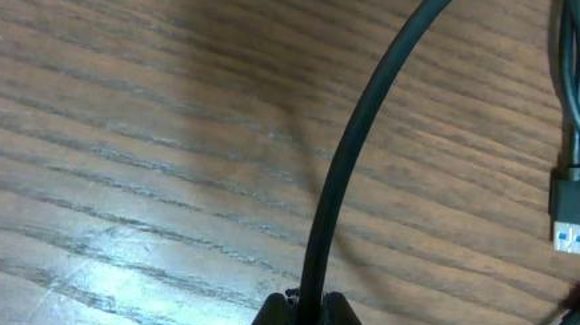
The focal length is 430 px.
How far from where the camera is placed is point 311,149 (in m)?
0.15

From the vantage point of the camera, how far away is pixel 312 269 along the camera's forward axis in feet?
0.29

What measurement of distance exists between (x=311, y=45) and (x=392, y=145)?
0.04 m

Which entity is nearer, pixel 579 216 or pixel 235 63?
pixel 235 63

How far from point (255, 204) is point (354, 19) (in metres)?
0.07

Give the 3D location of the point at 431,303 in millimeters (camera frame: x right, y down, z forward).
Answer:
(56, 56, 169)

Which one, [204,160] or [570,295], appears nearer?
[204,160]

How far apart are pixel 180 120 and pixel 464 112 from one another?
0.10 m

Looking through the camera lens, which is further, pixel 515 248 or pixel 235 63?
pixel 515 248

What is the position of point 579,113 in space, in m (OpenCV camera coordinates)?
(0.108, -0.018, 0.156)

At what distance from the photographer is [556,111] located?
16.1 cm

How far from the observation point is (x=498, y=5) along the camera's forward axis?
5.92 inches

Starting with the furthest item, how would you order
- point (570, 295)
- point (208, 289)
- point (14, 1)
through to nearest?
point (570, 295), point (208, 289), point (14, 1)

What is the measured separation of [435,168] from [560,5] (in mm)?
75

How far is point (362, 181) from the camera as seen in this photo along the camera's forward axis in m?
0.15

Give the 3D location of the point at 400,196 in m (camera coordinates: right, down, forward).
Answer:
(0.041, 0.013, 0.159)

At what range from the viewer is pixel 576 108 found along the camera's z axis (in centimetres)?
15.6

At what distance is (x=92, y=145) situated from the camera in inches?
5.54

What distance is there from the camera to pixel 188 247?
150 mm

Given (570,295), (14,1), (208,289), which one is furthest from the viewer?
(570,295)

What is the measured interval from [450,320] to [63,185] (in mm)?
152

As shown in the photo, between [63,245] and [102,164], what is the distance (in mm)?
30

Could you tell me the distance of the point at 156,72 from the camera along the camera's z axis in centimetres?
13.9
